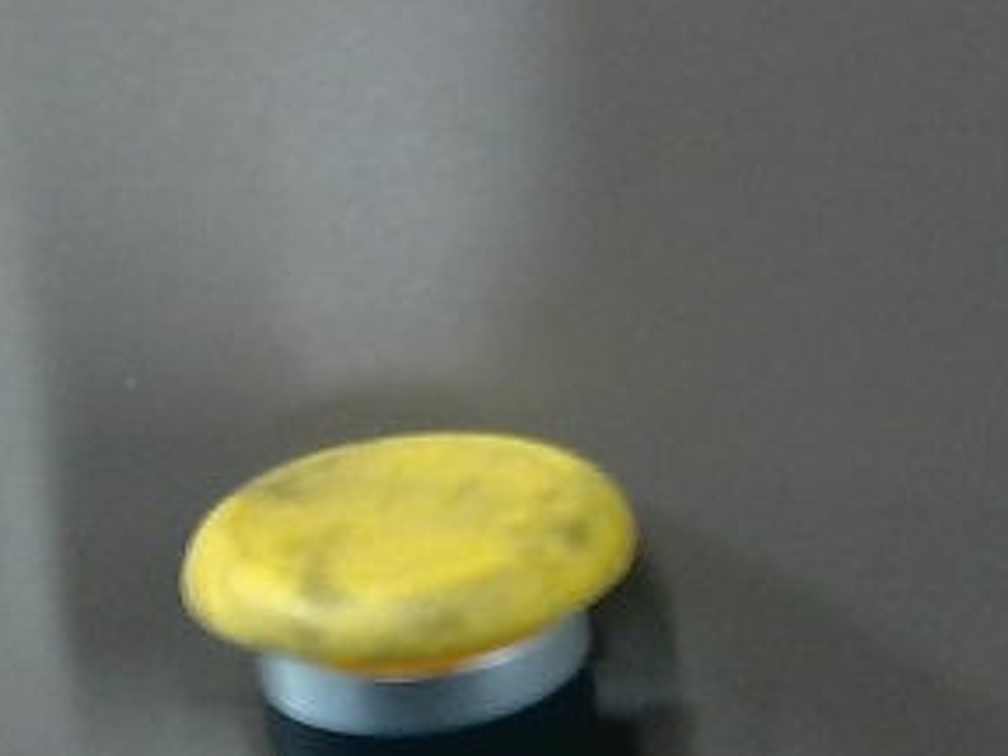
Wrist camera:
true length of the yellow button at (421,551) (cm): 3.8
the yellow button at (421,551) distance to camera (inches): 5.2
